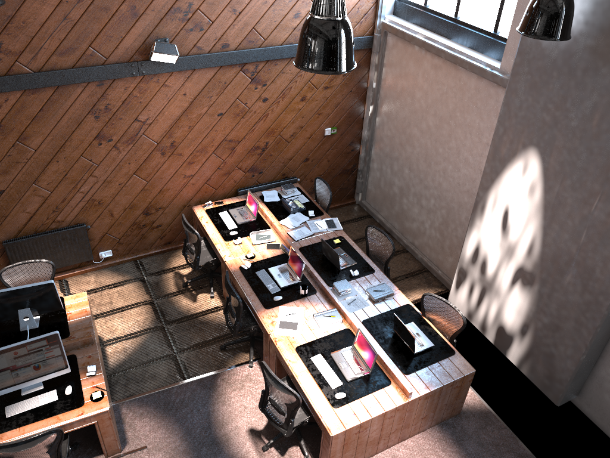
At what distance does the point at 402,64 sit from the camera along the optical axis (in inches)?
292

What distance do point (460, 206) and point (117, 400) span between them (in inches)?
191

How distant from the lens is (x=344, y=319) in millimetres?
5998

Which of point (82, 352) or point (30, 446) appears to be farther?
point (82, 352)

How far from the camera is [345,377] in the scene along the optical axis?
5325 mm

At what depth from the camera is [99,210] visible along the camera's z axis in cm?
718

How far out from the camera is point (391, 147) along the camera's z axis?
815 centimetres

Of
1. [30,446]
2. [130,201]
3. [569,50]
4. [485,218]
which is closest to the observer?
[30,446]

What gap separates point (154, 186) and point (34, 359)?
308cm

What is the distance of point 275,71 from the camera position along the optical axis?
7.28 meters

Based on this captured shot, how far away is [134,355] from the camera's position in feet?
21.0

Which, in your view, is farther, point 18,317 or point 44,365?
point 18,317

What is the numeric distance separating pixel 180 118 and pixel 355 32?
278 cm

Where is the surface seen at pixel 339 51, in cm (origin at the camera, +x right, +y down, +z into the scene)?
(23, -117, 350)

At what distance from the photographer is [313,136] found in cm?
819

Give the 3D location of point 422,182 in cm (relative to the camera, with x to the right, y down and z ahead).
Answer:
(170, -68, 767)

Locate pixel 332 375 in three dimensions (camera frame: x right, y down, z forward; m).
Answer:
(0.27, 1.47, 5.33)

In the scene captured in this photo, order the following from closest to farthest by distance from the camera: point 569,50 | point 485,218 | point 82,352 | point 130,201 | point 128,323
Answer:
point 569,50, point 82,352, point 485,218, point 128,323, point 130,201

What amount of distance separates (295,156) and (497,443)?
4822 mm

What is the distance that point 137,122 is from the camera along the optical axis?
6763mm

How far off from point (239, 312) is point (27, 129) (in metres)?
3.28

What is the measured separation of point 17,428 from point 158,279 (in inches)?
118

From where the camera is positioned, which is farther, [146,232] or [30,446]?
[146,232]
